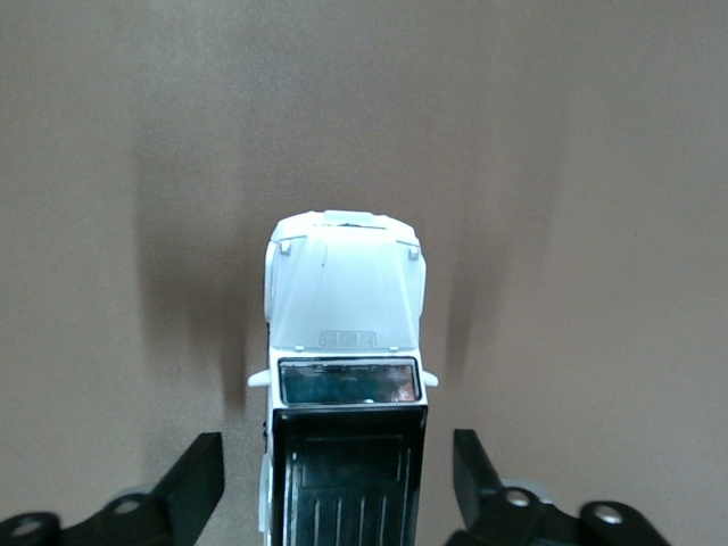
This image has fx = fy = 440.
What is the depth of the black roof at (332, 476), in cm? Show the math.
Actual span ≈ 3.8 cm
Endpoints: (274, 476), (419, 476)
Apparent span = 419 − 274 = 145 px
Distance from the camera = focal length × actual span / apparent span = 440 × 3.8 / 145 = 11.5 cm
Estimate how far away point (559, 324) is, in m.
0.18
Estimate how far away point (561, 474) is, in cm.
19.1
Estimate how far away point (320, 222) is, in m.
0.12
